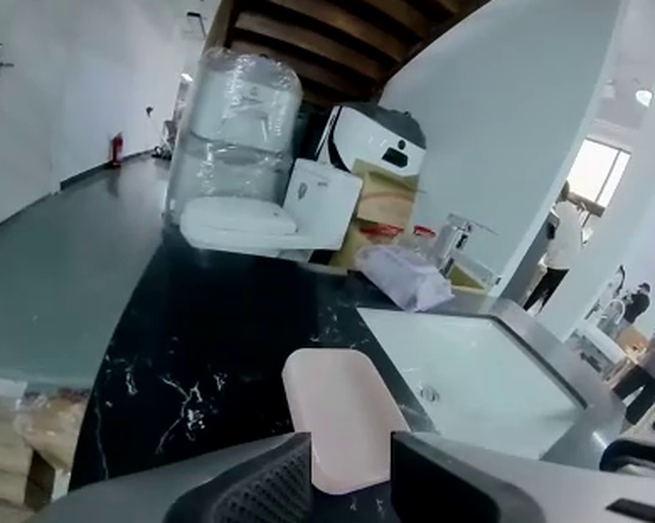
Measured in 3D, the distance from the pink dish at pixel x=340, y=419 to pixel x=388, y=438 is 4.2 centimeters.
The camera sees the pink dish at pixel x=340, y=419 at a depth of 17.1 centimeters.
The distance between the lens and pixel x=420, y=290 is 38.0 centimeters.
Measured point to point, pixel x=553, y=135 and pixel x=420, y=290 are 116.0 centimeters apart.
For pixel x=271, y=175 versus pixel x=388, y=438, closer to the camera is pixel x=388, y=438.
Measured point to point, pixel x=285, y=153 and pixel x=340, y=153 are 28.8 centimeters apart.
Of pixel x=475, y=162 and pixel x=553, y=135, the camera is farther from pixel x=475, y=162.
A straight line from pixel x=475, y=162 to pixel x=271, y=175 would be 105.0 centimeters long.
